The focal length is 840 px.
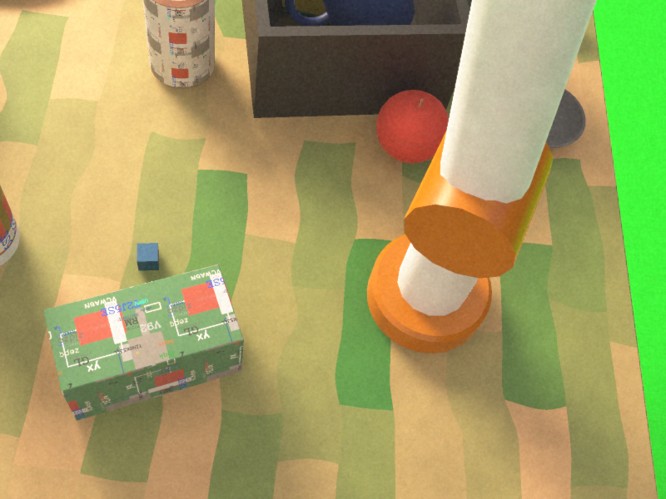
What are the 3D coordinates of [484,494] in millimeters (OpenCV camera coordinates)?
(125, 203, 699)

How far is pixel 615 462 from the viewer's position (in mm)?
725

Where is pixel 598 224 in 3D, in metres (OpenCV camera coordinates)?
(0.264, -0.024, 0.838)

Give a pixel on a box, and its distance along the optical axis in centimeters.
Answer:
(145, 341), 64.6 centimeters

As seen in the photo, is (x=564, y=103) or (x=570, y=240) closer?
(x=570, y=240)

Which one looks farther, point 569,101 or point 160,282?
point 569,101

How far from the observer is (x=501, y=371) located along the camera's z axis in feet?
2.467

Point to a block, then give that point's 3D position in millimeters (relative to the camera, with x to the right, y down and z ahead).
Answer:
(147, 256), at (-163, 6, 743)

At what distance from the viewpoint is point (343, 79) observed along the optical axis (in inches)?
31.93

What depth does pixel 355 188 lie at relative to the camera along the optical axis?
0.823m

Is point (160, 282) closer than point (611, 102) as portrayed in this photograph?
Yes

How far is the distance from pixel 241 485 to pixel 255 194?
0.902ft

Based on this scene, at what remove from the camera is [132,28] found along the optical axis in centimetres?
88.3

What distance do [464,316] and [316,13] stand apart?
380 mm

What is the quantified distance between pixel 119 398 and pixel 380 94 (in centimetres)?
38.7

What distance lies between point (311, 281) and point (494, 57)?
1.171 ft

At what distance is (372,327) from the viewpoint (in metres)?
0.757

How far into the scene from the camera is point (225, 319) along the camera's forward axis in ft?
2.172

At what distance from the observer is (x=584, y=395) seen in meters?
0.751
